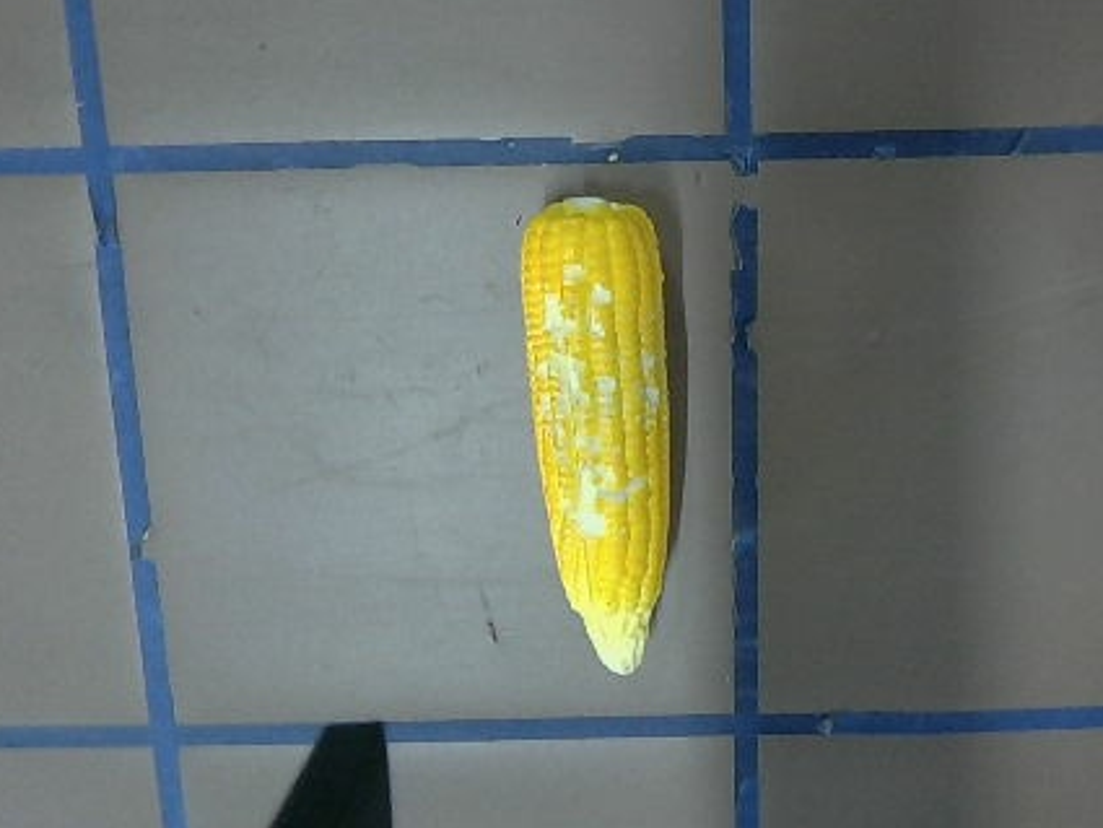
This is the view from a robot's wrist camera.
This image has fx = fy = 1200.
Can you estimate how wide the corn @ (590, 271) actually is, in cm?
5 cm

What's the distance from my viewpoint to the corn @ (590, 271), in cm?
41 cm

